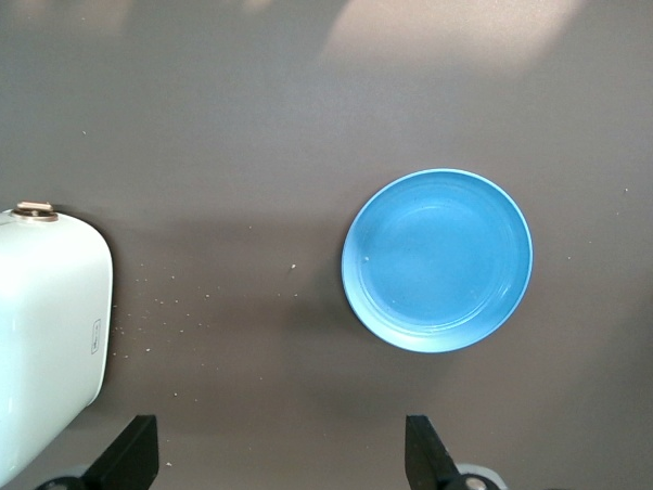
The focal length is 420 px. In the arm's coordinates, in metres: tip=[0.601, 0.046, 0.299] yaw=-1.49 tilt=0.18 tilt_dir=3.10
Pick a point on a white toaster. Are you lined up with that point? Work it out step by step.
White toaster: pixel (35, 265)
Where the gripper would land: (306, 247)
Offset right in the image: about -0.213 m
Offset up in the image: about 0.017 m, ignoring height (the point only appears below the landing spot because of the viewpoint)
Image right, in the arm's axes = (cos(yaw), sin(yaw)) = (cos(-1.49), sin(-1.49)) = (0.081, -0.997)
Image up, in the arm's axes = (-sin(yaw), cos(yaw)) = (0.997, 0.081)
Move = offset right * image right + offset up * image up = -0.213 * (0.081, -0.997) + 0.017 * (0.997, 0.081) = (0.000, 0.214) m
Target = tip + move = (0.601, 0.046) + (0.000, 0.214) = (0.601, 0.260) m
Length of the move = sqrt(0.000^2 + 0.214^2) = 0.214 m
Lined up (within 0.02 m)? 0.214 >= 0.02, so no
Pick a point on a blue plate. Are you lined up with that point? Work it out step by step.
Blue plate: pixel (437, 255)
Where the gripper would land: (306, 247)
Offset right in the image: about 0.142 m
Offset up in the image: about -0.010 m
Image right, in the arm's axes = (cos(yaw), sin(yaw)) = (cos(-1.49), sin(-1.49)) = (0.081, -0.997)
Image up, in the arm's axes = (-sin(yaw), cos(yaw)) = (0.997, 0.081)
Move = offset right * image right + offset up * image up = 0.142 * (0.081, -0.997) + (-0.010) * (0.997, 0.081) = (0.002, -0.142) m
Target = tip + move = (0.601, 0.046) + (0.002, -0.142) = (0.603, -0.096) m
Length of the move = sqrt(0.002^2 + (-0.142)^2) = 0.142 m
Lined up (within 0.02 m)? 0.142 >= 0.02, so no
